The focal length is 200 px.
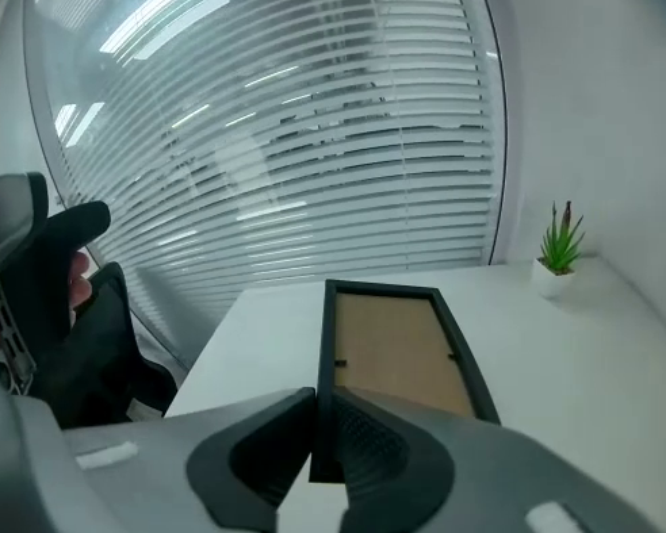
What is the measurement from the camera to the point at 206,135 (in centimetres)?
29.8

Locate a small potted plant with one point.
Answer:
(558, 253)

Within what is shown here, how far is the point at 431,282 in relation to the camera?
0.348 m

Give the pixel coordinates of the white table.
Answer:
(593,334)

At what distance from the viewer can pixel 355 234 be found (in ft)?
1.262

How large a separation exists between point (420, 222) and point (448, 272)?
4.25 inches

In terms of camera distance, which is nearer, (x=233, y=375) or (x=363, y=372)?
(x=363, y=372)

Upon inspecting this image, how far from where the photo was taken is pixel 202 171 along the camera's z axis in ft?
1.088

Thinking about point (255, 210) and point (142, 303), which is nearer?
point (255, 210)

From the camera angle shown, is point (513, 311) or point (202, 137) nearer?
point (513, 311)

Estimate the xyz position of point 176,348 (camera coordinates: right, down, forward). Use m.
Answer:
(-0.666, 0.339, 0.692)

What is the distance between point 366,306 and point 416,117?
30.8 cm

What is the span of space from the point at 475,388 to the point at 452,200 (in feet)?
1.057

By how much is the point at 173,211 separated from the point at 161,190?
0.180 feet

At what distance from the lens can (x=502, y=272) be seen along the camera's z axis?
322mm

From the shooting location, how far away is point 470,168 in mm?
306

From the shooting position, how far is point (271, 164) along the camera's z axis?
330 mm

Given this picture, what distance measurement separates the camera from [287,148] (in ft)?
1.037

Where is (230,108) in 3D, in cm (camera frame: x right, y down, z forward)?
(-16.7, -26.9, 27.8)
